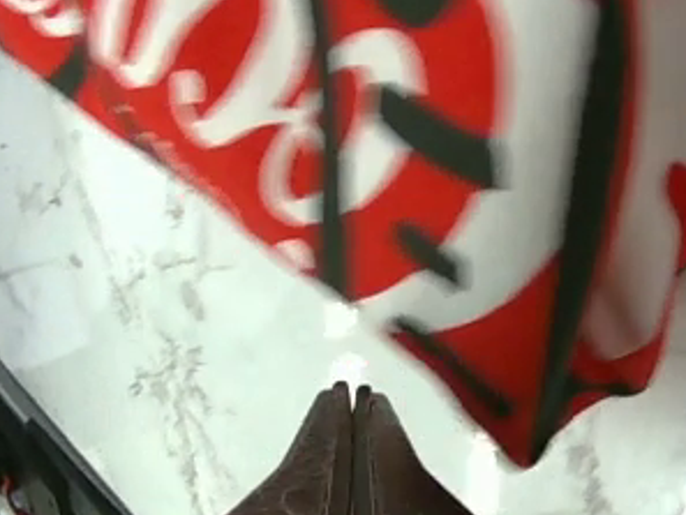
Find which of point (114,474) and point (250,433) lies farther from the camera.
(A) point (250,433)
(B) point (114,474)
Answer: B
distance from camera to point (576,303)?
(A) 7.9 inches
(B) 2.0 inches
(C) 4.0 inches
Answer: C
Is point (513,181) or is point (165,252) the farther one from the camera?
(A) point (165,252)
(B) point (513,181)
Answer: A
Depth estimate for point (252,433), please.
(A) 10.9 inches
(B) 5.1 inches
(C) 23.6 inches
(D) 50.8 inches
Answer: A
Guess how far point (287,340) is from the lens.
(A) 5.8 inches
(B) 9.4 inches
(C) 3.6 inches
(D) 2.3 inches
Answer: B
Give me the direct distance from point (513,181) to point (250,433).
(A) 8.0 inches
(B) 16.7 inches
(C) 34.7 inches
(D) 72.1 inches
Answer: A
